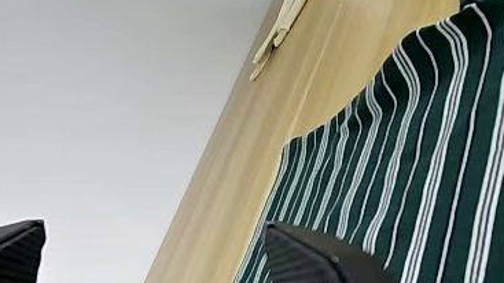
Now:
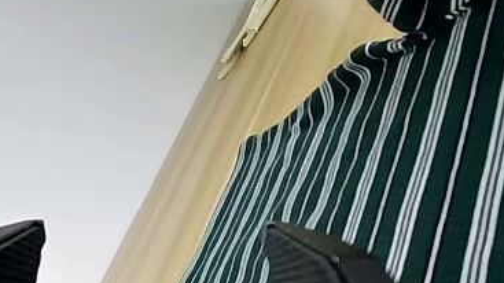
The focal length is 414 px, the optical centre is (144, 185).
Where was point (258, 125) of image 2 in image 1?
[301, 127]
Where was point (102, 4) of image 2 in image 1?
[128, 13]
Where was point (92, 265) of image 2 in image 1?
[131, 271]
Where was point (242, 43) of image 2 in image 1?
[273, 42]
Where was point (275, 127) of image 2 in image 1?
[321, 128]
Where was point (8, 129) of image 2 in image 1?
[44, 141]
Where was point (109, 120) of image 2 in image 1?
[140, 126]
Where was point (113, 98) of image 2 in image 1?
[143, 104]
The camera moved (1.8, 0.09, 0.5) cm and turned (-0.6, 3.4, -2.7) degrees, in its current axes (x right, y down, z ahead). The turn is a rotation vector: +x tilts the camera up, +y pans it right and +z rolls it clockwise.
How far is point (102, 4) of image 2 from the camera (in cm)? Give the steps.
In image 1: (128, 13)
Lens distortion: small
Without the rotation = (128, 13) rotated by (0.6, -3.4, 2.7) degrees = (111, 6)
Parallax in x = 111 - 102 = 9 px, too small to triangulate
Depth ≈ 81.7 cm
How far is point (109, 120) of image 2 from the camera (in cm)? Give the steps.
In image 1: (140, 126)
Lens distortion: small
Without the rotation = (140, 126) rotated by (0.6, -3.4, 2.7) degrees = (118, 121)
Parallax in x = 118 - 109 = 9 px, too small to triangulate
Depth ≈ 77.1 cm
